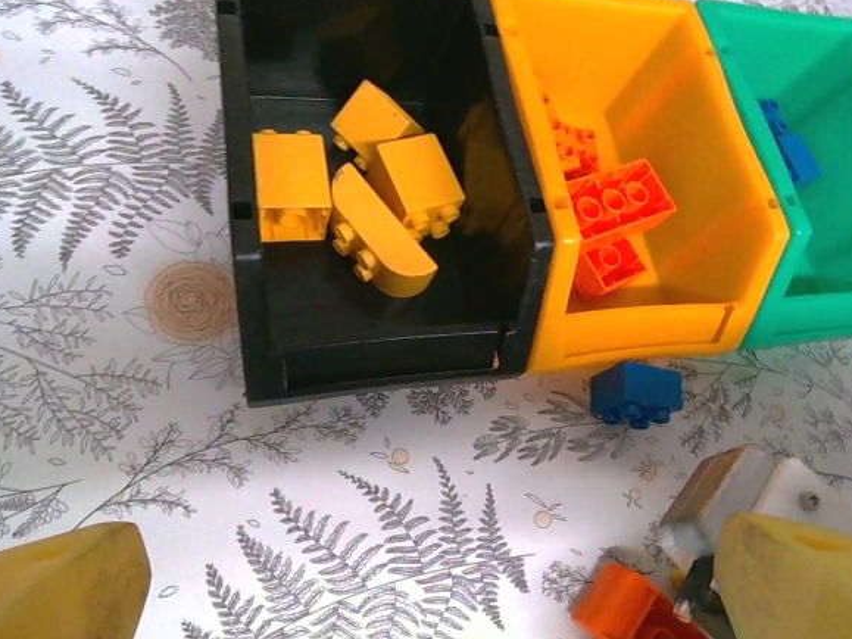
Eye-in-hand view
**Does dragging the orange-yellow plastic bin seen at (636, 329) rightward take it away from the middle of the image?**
yes

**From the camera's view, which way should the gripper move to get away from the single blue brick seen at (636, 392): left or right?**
left

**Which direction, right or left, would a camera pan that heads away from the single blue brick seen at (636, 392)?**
left

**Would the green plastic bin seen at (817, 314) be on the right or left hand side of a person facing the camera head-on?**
left

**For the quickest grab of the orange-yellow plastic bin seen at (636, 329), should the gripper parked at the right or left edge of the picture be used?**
right

